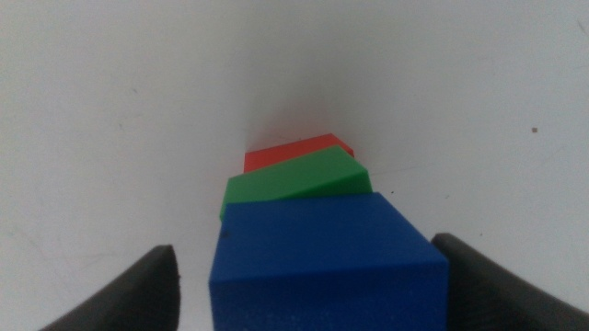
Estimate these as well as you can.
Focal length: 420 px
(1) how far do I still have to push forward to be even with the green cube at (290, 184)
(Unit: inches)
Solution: About 1.8 in.
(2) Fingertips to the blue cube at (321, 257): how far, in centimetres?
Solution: Something like 1.5 cm.
